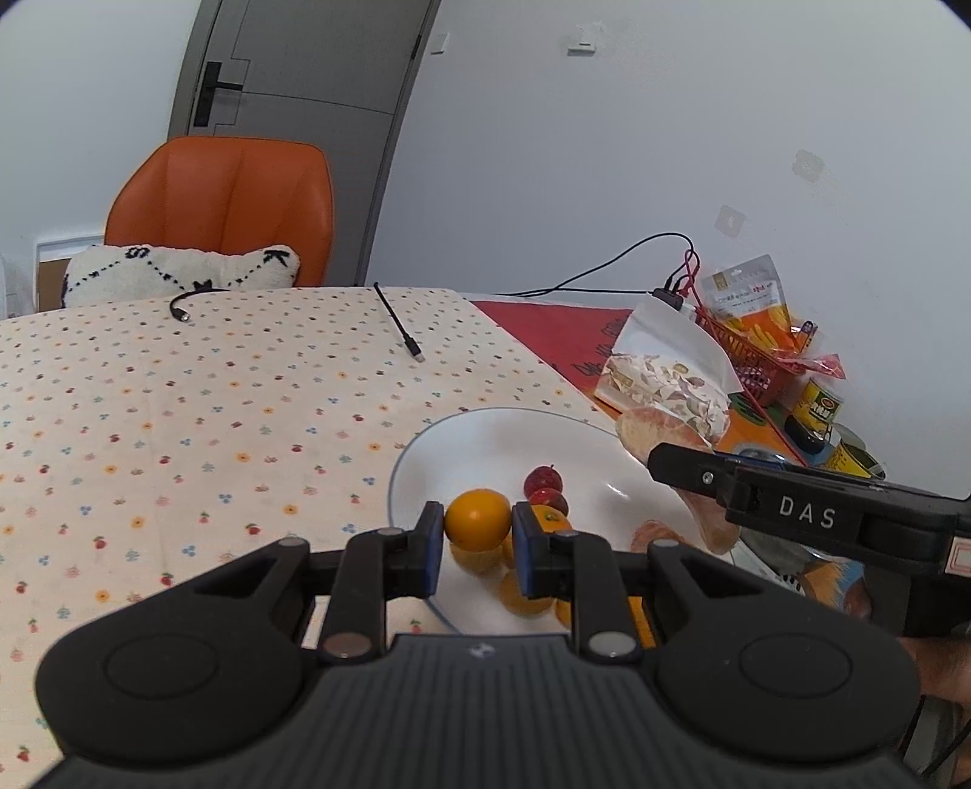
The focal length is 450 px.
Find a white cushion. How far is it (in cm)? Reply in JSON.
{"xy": [102, 283], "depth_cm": 53.4}
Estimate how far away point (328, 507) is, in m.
0.237
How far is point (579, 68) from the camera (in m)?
0.878
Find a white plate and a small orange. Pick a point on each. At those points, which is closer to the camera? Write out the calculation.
White plate: pixel (490, 448), depth ≈ 28.6 cm
Small orange: pixel (480, 516), depth ≈ 14.6 cm
Comparison: 14.6 < 28.6
Closer: small orange
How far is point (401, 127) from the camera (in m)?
1.496
